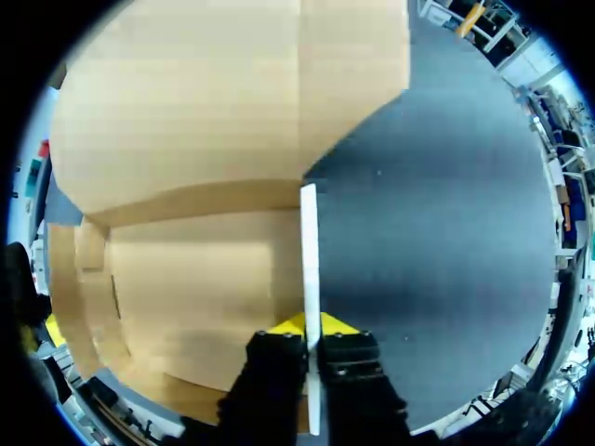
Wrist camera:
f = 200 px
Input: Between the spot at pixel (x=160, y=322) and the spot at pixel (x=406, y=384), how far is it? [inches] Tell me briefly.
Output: About 8.4 inches.
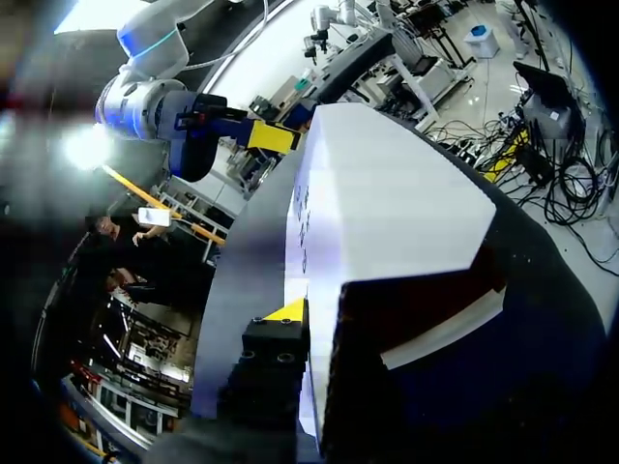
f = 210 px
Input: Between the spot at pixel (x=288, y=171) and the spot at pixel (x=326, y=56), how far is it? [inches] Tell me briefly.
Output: About 165.0 inches.
